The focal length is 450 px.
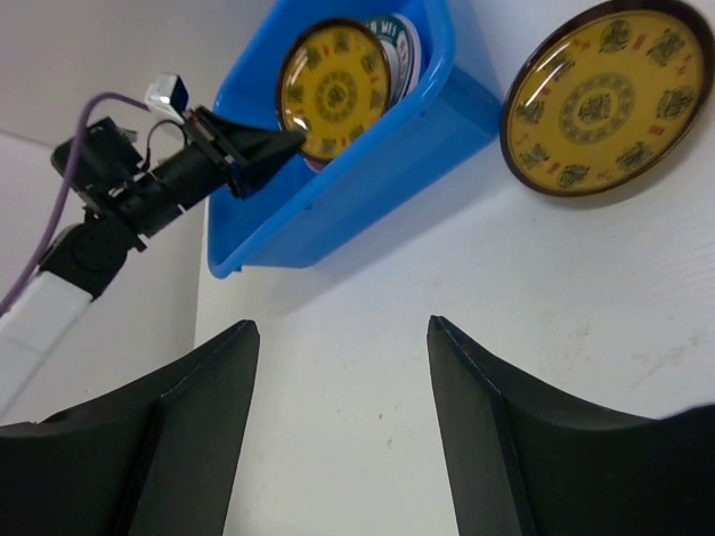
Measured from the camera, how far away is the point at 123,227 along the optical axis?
0.432 meters

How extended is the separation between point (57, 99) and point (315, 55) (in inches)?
20.03

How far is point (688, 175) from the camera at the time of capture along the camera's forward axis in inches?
11.13

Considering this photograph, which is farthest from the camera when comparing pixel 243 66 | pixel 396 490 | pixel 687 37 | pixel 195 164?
pixel 243 66

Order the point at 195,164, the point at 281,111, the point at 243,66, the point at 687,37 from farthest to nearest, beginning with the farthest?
1. the point at 243,66
2. the point at 281,111
3. the point at 195,164
4. the point at 687,37

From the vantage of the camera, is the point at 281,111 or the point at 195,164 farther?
the point at 281,111

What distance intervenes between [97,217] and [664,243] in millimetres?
470

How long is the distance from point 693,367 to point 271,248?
0.390 metres

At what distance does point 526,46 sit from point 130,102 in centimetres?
61.6

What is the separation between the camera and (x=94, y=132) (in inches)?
16.36

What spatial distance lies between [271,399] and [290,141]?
0.347 meters

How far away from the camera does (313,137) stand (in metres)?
0.509

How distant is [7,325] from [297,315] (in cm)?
31.4

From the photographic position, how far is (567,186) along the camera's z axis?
1.099ft

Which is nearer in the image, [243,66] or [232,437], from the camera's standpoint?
[232,437]

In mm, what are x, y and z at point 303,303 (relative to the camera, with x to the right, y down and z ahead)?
(-71, 48, 601)

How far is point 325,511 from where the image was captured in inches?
19.36

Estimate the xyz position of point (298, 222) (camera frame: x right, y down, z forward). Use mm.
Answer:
(-60, -46, 461)

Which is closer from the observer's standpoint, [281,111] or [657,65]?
[657,65]

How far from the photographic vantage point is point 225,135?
1.594 ft

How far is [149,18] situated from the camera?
59.4cm

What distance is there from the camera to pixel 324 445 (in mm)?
514

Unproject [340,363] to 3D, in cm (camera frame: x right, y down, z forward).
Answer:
(-2.0, 11.0, 52.0)
